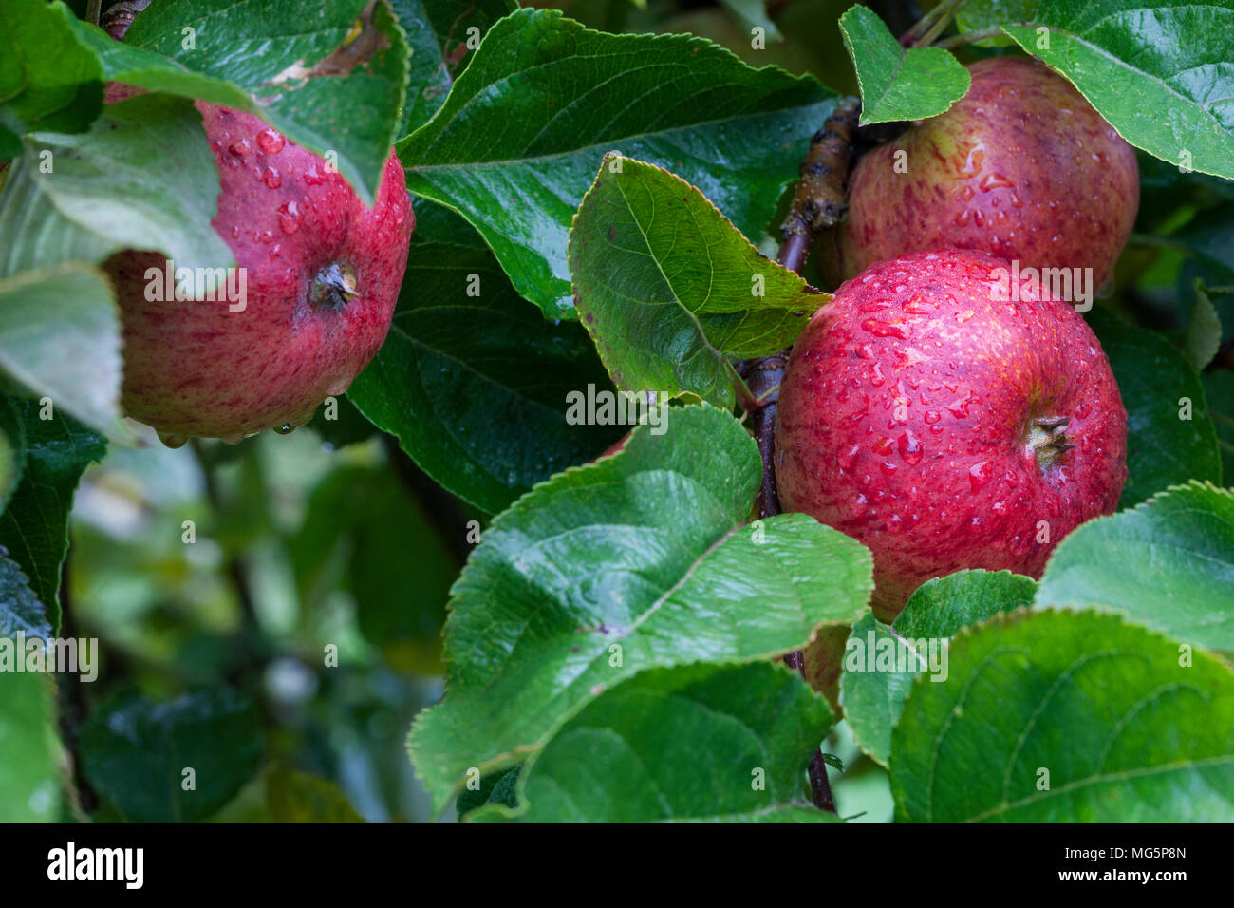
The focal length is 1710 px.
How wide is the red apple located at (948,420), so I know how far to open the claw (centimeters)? Close to 7.4 cm.
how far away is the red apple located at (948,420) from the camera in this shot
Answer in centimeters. It's about 35.7 cm away.
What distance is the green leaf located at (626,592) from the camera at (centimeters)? Looks like 33.0 cm.
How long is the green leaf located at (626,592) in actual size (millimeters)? Roughly 87 mm.
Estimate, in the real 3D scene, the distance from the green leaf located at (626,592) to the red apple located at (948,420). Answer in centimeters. Estimated: 8.0 cm.
